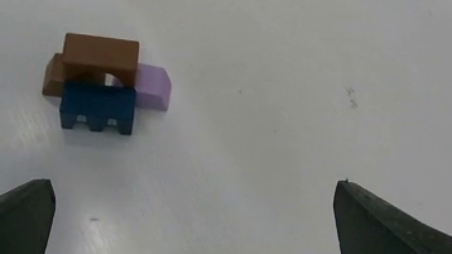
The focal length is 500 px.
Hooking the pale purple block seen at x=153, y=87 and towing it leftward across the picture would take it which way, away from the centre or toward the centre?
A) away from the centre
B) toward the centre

A

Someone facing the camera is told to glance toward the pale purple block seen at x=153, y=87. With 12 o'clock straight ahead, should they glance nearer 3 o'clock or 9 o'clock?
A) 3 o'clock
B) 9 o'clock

A

